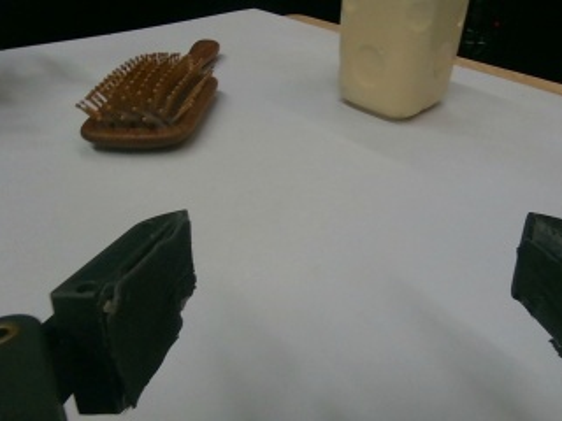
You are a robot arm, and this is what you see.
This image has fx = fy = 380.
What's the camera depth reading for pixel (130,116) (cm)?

roughly 28.4cm

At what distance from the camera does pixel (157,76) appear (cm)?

roughly 32.2cm

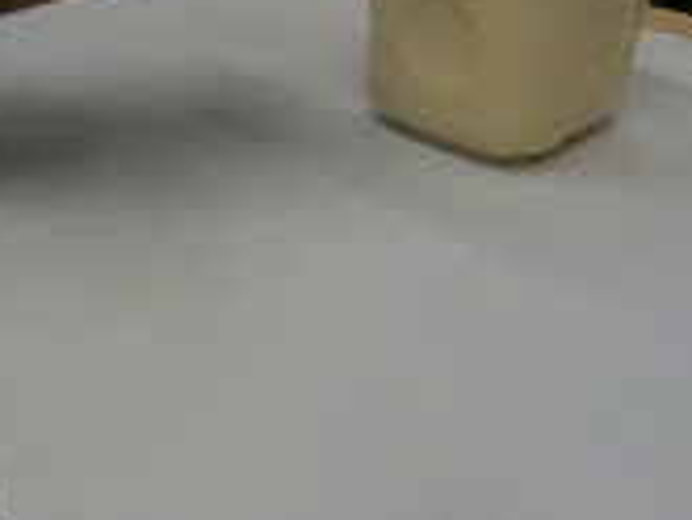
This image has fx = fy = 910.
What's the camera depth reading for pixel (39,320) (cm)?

roughly 25.1cm

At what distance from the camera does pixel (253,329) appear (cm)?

roughly 25.2cm

